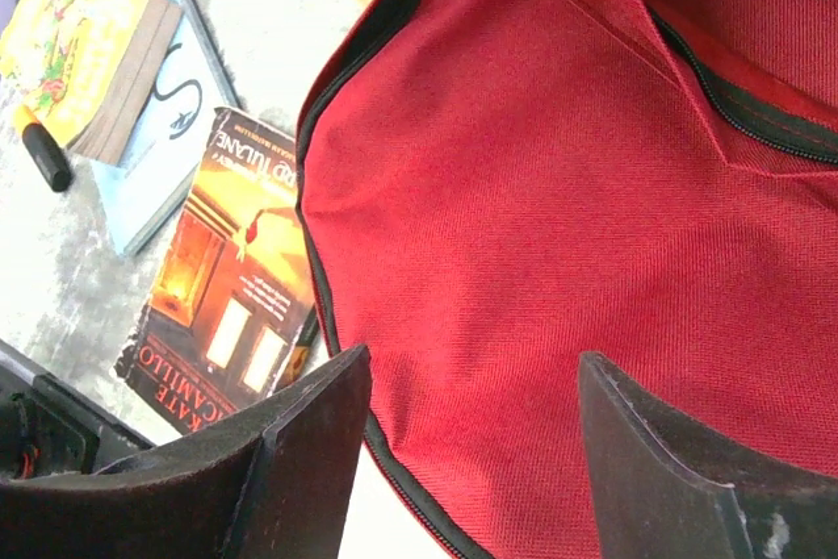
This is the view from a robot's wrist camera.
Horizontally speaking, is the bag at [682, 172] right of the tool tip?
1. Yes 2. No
1

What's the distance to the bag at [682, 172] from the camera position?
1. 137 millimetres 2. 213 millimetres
2

